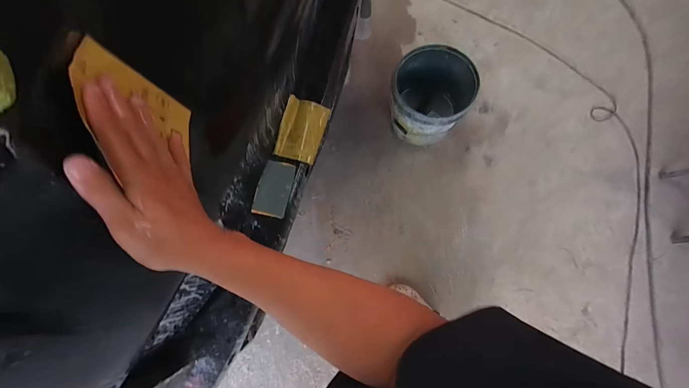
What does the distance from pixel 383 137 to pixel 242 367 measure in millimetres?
1083

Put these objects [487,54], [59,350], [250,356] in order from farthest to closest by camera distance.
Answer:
[487,54] → [250,356] → [59,350]

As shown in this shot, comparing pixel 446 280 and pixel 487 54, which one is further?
pixel 487 54

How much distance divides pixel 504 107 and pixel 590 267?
28.55 inches

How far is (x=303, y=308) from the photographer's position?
0.284 metres

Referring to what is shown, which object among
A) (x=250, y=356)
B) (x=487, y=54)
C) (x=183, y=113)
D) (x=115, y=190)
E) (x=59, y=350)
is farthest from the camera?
(x=487, y=54)

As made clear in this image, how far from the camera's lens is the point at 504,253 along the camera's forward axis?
1259 mm

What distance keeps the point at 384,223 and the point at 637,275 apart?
0.987m

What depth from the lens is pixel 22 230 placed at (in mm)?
213

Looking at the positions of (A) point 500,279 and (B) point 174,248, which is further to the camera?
(A) point 500,279

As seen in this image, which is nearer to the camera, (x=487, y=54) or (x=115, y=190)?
(x=115, y=190)

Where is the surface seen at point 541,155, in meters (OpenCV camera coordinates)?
(0.816, -0.162, 1.307)

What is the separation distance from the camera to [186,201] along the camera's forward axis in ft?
0.919

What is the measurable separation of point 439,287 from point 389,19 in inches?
51.89

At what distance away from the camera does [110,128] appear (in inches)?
9.88

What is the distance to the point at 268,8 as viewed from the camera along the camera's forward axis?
1.442ft

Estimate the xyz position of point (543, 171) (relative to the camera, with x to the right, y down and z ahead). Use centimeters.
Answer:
(81.4, -9.4, 129.0)

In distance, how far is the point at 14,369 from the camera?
0.244 metres

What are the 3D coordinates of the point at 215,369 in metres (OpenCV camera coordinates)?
(-0.242, 0.328, 0.588)

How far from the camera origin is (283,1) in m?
0.464

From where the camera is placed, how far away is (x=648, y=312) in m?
1.203

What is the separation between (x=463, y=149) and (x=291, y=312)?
124.9cm

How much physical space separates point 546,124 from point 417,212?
2.156ft
